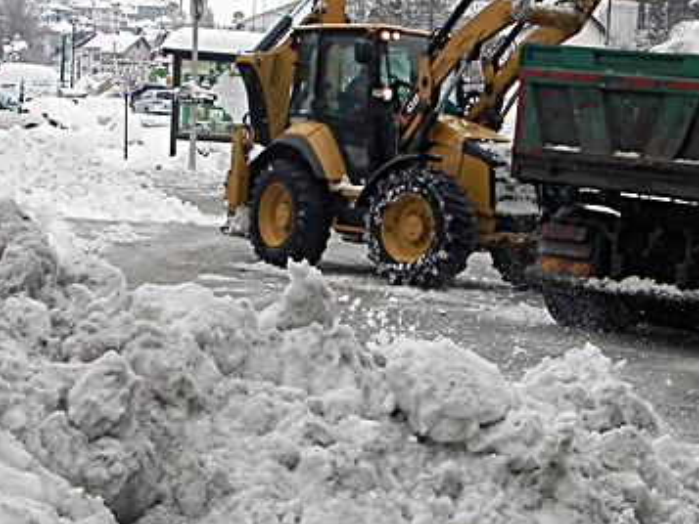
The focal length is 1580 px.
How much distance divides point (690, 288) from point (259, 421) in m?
7.65

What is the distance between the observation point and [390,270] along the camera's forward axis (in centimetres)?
1478

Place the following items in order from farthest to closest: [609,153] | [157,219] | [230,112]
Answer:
[230,112], [157,219], [609,153]

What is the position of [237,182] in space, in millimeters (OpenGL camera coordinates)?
(-1189, 852, -17490)

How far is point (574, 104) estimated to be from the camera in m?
12.0

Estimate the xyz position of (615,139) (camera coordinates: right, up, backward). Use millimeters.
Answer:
(2001, 926, -11810)

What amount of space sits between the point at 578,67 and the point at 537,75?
0.34 m

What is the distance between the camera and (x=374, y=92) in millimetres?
15440

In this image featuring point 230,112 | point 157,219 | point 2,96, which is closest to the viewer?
point 157,219

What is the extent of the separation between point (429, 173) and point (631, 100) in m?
3.12

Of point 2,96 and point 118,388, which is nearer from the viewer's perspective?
point 118,388

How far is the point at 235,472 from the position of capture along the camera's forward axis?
4.16m

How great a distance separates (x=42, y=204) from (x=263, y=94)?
22.3 feet

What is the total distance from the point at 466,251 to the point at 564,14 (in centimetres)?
252

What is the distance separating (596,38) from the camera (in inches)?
691

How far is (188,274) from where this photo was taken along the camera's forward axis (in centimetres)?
1552

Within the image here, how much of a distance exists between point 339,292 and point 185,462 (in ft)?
32.5

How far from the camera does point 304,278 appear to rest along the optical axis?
498 centimetres

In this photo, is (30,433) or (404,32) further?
(404,32)

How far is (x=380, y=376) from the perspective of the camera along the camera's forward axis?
473 centimetres

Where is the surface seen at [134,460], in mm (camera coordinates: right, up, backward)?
(-530, -495, -3994)

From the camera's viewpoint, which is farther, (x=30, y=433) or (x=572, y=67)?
(x=572, y=67)

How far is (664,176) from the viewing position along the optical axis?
1153cm
